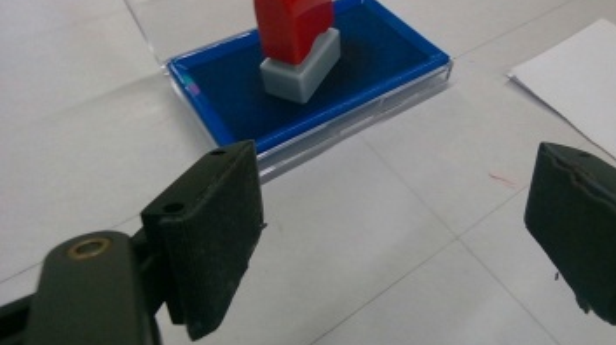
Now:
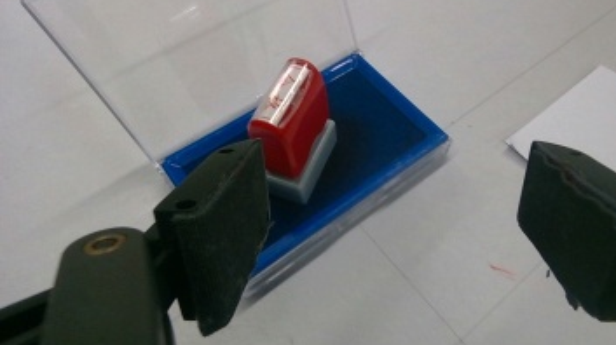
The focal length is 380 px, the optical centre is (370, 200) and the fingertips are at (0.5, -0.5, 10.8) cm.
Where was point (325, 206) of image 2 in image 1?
[324, 106]
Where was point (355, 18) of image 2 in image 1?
out of view
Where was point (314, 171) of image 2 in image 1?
[316, 71]
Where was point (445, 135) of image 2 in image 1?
[447, 56]
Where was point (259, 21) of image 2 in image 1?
out of view
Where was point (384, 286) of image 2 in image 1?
[381, 187]
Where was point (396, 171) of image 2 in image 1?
[398, 84]
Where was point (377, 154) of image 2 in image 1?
[379, 69]
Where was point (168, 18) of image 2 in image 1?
out of view
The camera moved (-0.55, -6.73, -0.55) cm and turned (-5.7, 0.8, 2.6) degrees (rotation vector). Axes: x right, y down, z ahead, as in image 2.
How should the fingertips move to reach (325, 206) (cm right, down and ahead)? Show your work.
In image 1: (324, 106)
Lens distortion: small
Corrected for the turn = (324, 106) rotated by (5.7, -0.8, -2.6) degrees = (312, 67)
Parallax in y = 67 - 206 = -139 px
Pixels from centre = 67 - 200 = -133 px
Depth = (focal length × move down - pixels from centre × move ahead) / parallax = (380 × (-6.73) - (-133) × (-0.55)) / (-139) = (-2557.4 - 73.15) / (-139) = -2630.55 / (-139) = 18.9 cm
Right of the camera = (x - centre x) × depth / focal length = (325 - 370) × 18.9 / 380 = -2.2 cm
Down from the camera = (y - centre y) × depth / focal length = (206 - 200) × 18.9 / 380 = 0.3 cm
Offset = (right, down, depth) - fingertips = (-2.2, 0.3, 18.9) - (0.5, -0.5, 10.8) = (-2.7, 0.8, 8.1) cm
Between the fingers? no
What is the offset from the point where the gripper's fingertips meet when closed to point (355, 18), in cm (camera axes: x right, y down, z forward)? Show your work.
In image 1: out of view, so can't triangulate
Depth by eye ≈ 27.4 cm
Right of the camera ≈ -1.1 cm
Down from the camera ≈ -13.3 cm
Offset = (right, down, depth) - fingertips = (-1.1, -13.3, 27.4) - (0.5, -0.5, 10.8) = (-1.6, -12.8, 16.6) cm
Between the fingers? no
